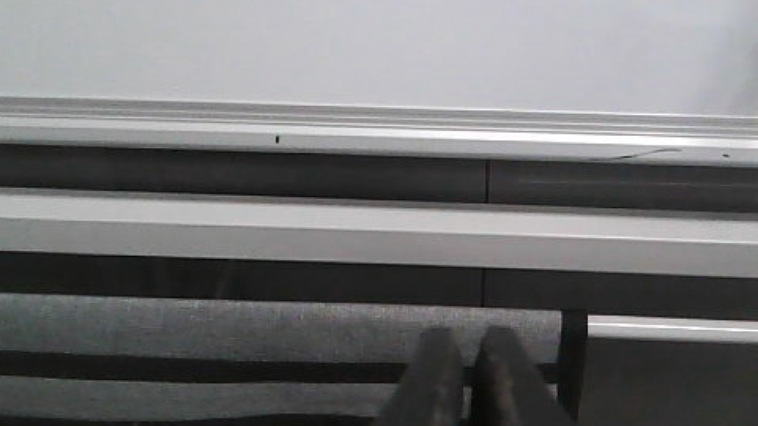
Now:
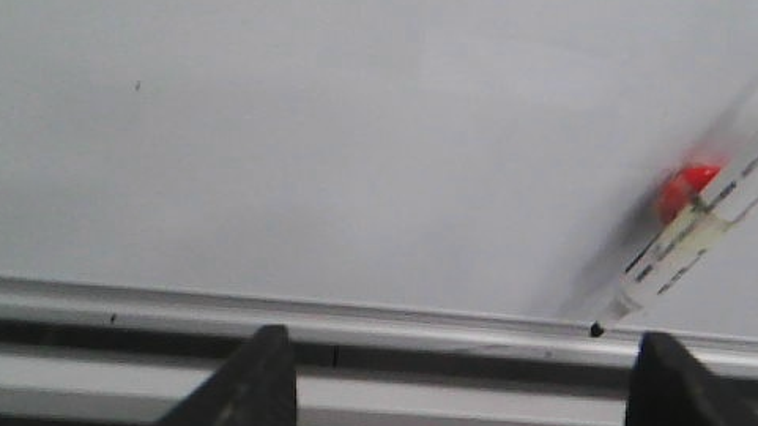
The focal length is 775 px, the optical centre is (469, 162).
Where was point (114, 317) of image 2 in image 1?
[278, 138]
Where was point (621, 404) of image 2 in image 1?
out of view
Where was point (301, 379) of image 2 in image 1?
[463, 211]
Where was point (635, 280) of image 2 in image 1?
out of view
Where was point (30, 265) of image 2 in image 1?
[199, 87]
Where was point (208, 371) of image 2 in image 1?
[372, 206]
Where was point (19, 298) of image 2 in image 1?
[192, 125]
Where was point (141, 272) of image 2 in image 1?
[301, 86]
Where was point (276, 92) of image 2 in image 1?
out of view
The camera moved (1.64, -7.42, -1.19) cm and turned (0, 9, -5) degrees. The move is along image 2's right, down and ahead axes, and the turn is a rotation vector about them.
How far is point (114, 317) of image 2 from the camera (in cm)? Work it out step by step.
Match in image 1: (278, 138)
Lens distortion: small
Corrected for the turn = (278, 138) rotated by (0, -9, 5) degrees = (146, 114)
Shift in y = 114 − 317 = -203 px
Pixels from centre = 114 − 162 = -48 px
Depth = (focal length × move down − pixels from centre × move ahead) / shift = (775 × (-7.42) − (-48) × (-1.19)) / (-203) = (-5750.5 − 57.12) / (-203) = -5807.62 / (-203) = 28.6 cm
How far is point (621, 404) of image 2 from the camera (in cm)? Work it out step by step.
Match in image 1: out of view, so can't triangulate
Estimated depth ≈ 35.4 cm
